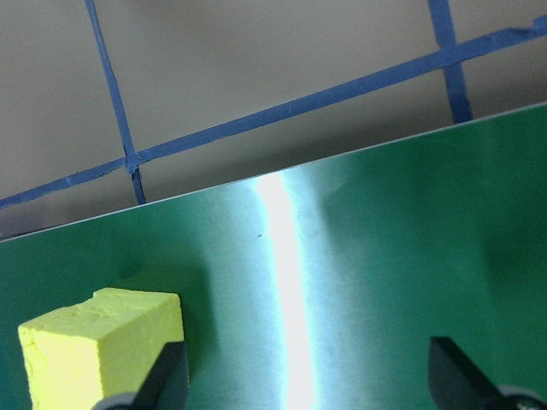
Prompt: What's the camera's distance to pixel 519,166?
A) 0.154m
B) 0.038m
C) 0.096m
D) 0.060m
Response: A) 0.154m

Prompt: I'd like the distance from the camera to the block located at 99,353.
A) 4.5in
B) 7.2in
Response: B) 7.2in

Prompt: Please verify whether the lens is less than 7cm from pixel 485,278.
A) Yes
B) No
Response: B) No

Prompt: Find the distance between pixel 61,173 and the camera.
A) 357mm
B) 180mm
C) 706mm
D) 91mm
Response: A) 357mm

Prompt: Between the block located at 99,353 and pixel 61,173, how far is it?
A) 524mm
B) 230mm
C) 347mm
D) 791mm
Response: B) 230mm

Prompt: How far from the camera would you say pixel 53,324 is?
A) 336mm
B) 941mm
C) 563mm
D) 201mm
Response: D) 201mm

